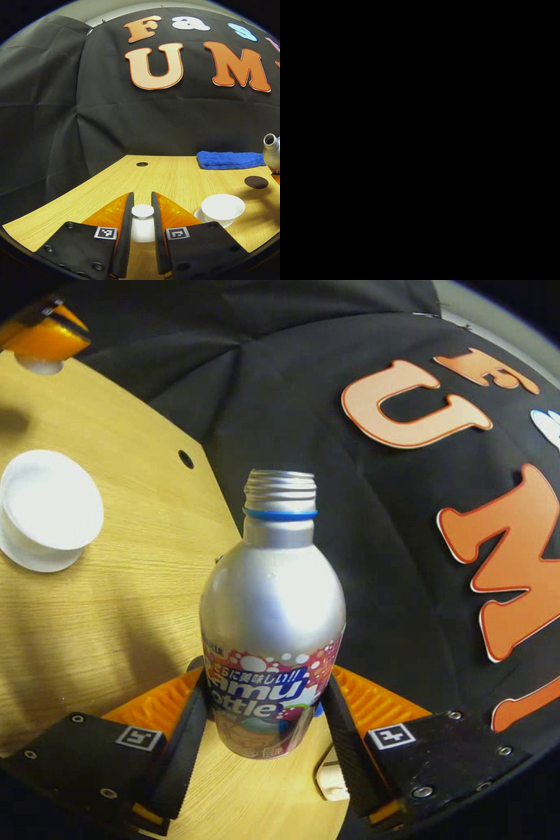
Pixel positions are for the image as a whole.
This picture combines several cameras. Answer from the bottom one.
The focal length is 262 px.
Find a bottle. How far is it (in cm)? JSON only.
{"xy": [273, 611], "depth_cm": 8.6}
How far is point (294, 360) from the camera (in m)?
0.442
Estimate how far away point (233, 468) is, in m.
0.575
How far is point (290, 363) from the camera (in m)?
0.447
